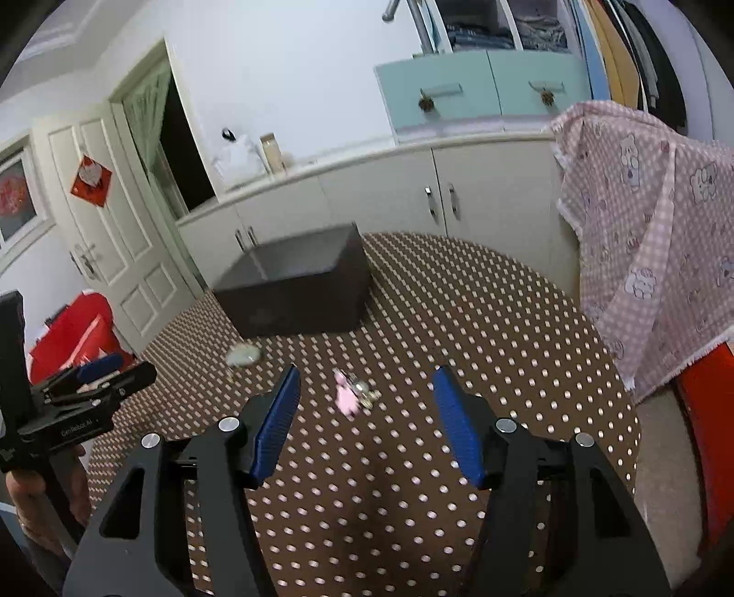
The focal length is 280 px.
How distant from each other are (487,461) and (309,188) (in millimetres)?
956

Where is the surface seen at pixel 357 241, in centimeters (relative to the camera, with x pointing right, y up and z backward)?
(-0.8, 6.0, -28.5)

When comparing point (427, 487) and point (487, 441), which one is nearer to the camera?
point (487, 441)

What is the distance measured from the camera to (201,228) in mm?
1074

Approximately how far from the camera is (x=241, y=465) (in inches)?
2.42

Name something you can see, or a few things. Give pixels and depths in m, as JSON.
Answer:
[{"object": "small pink charm", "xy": [347, 397], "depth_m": 0.191}]

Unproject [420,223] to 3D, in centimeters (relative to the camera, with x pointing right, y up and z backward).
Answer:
(18.0, 24.8, -89.4)

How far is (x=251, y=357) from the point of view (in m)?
0.25

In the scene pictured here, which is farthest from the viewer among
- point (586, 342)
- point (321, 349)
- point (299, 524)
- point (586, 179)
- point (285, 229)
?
point (285, 229)

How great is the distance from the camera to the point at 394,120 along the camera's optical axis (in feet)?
2.57

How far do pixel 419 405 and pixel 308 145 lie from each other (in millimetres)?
1356

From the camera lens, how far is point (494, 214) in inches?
32.06

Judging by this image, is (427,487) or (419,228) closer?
(427,487)

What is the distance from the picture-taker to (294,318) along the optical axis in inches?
10.20

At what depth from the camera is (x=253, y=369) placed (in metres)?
0.25

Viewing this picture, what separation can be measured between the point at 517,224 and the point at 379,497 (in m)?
0.91

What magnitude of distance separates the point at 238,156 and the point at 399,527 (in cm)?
150.9

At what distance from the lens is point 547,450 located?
0.204 feet
